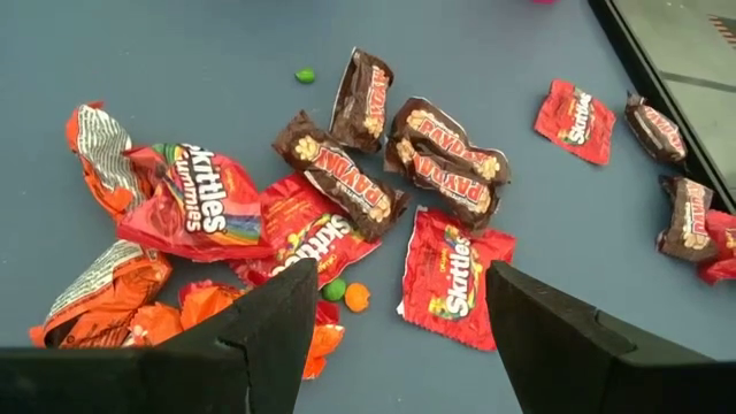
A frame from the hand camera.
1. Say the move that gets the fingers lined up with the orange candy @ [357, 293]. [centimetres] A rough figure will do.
Move 2cm left and 7cm down to align with the orange candy @ [357, 293].
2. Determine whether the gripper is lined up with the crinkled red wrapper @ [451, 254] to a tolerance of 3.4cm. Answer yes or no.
No
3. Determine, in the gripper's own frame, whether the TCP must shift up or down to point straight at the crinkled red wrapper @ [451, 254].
For pointing at the crinkled red wrapper @ [451, 254], the required vertical shift in the end effector's frame is down.
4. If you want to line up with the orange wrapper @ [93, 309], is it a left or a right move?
It's left for the orange wrapper @ [93, 309].
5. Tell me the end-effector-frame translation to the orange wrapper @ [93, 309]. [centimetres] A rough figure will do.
The fingertips will meet the orange wrapper @ [93, 309] after a gripper-frame move of 14cm left, 5cm down and 4cm forward.
